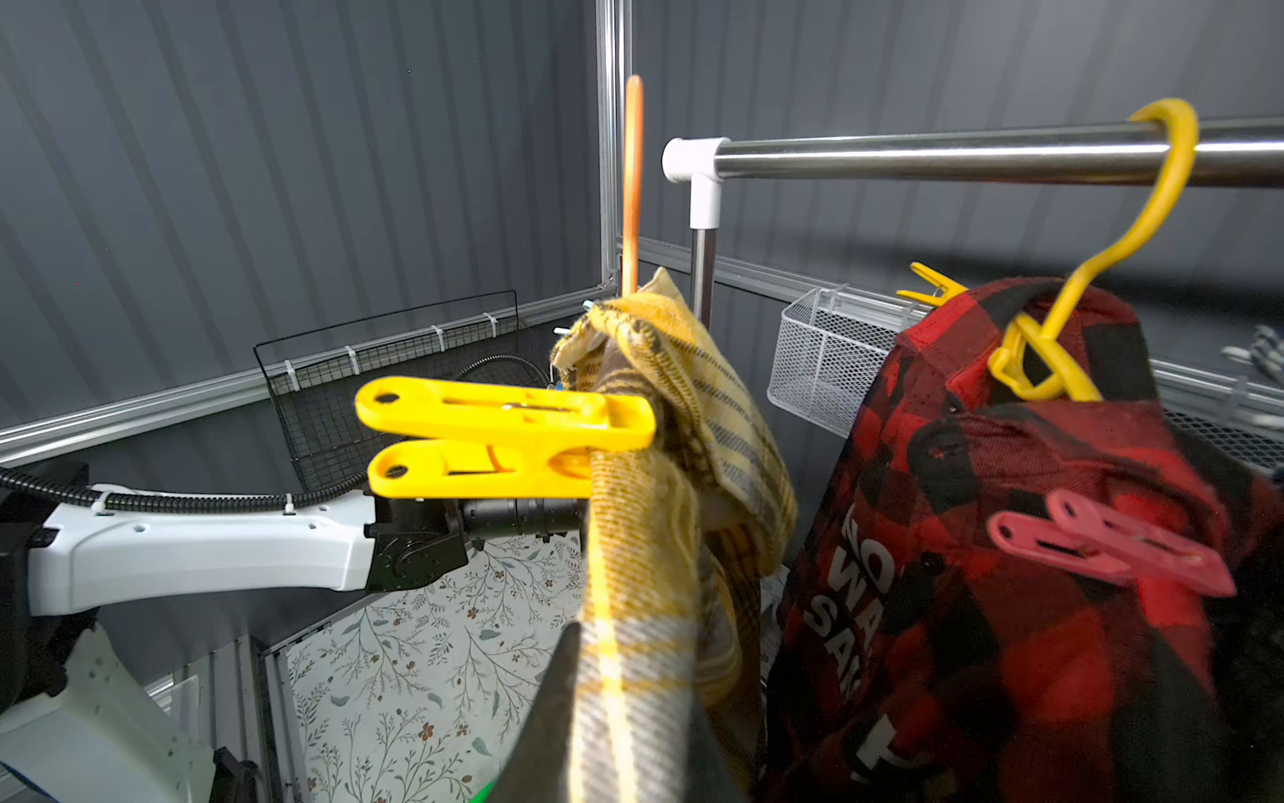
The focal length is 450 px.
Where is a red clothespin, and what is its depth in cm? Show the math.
Location: (1094, 542)
Edge pixels: (1104, 581), (1124, 515)
Apparent size = √((1124 - 1104)² + (581 - 515)²) = 69 px
Actual size ≈ 2.2 cm
Depth = focal length · actual size / apparent size = 450 · 2.2 / 69 = 14.3 cm
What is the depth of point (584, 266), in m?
0.867
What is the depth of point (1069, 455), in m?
0.170
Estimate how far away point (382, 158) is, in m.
0.611
